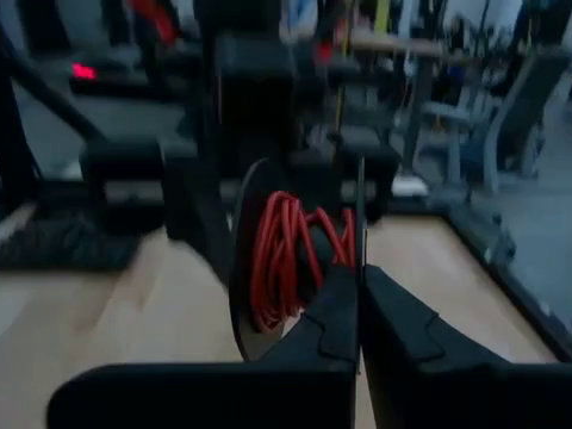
Query: Estimate the camera's range to point [437, 161].
A: 3.67 meters
B: 10.48 meters
C: 6.20 meters
D: 2.17 meters
Result: D
Query: depth from camera for point [533, 261]
A: 3.08 meters
B: 2.15 meters
Result: B
Query: Tell me how far into the scene point [216, 191] sits, measured from the camera.
A: 0.22 meters
B: 0.08 meters
C: 0.13 meters
D: 0.05 meters
Result: A
Query: distance from point [509, 28] to point [423, 37]?
A: 4.30 meters
B: 2.04 meters
Result: B
